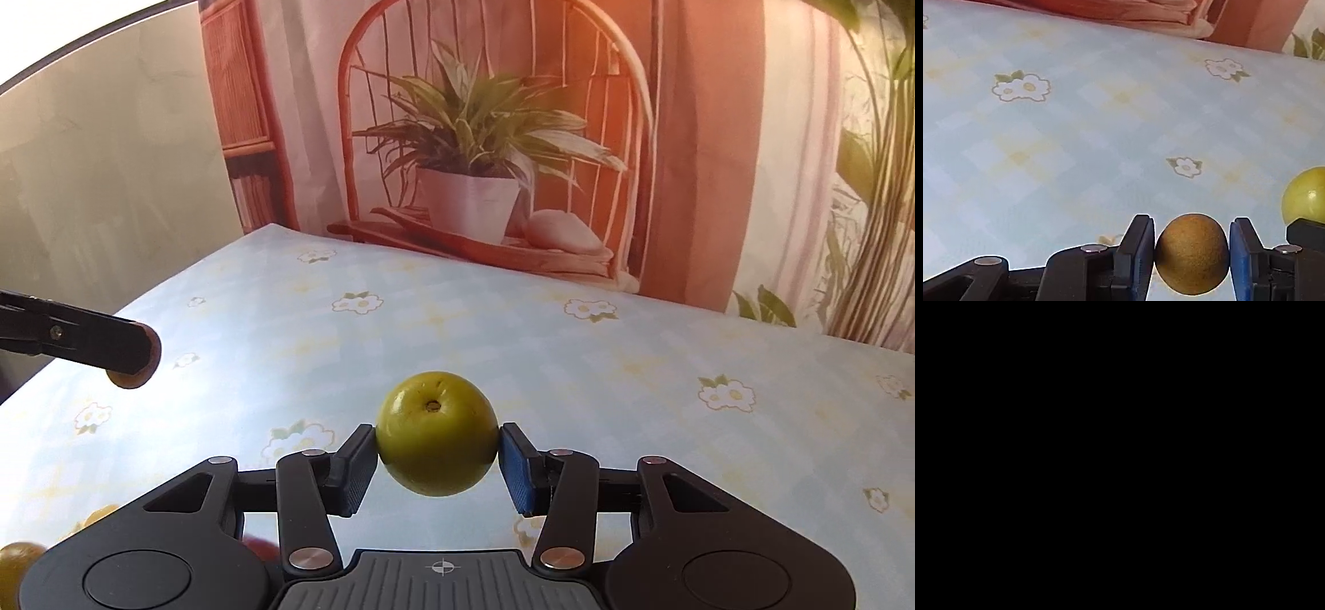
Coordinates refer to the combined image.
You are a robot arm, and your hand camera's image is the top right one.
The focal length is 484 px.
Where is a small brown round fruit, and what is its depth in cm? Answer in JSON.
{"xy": [1192, 262], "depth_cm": 13.3}
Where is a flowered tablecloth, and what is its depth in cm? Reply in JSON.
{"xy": [941, 116], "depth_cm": 30.9}
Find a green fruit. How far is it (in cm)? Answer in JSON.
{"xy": [1318, 200], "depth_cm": 25.3}
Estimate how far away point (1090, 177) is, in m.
0.32
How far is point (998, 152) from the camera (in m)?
0.30
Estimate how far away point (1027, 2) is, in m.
0.53
